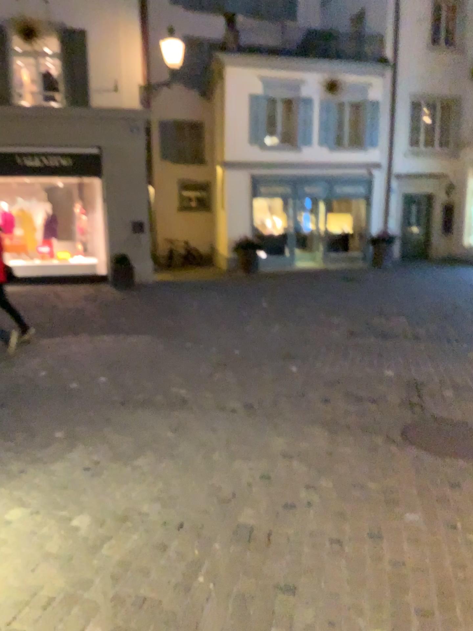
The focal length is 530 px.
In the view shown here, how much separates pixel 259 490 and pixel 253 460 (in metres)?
0.43

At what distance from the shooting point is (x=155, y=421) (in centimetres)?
448

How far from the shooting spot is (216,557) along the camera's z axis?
2.63 metres

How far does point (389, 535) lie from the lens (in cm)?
286

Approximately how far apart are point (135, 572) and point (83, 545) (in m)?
0.41

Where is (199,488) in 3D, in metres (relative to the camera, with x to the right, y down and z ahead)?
(-0.23, 1.13, 3.33)

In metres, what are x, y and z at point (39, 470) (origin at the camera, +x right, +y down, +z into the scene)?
(-1.35, 1.12, 3.65)

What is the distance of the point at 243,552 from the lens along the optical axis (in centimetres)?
268

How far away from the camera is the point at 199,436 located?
4.16m

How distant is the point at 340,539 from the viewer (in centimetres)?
279

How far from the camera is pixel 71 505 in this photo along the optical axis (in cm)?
318

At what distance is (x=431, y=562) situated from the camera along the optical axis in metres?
2.63

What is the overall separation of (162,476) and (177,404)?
1.42 meters

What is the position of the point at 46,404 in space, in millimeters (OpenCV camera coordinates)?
(-1768, 896, 4961)

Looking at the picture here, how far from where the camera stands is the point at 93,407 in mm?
4855
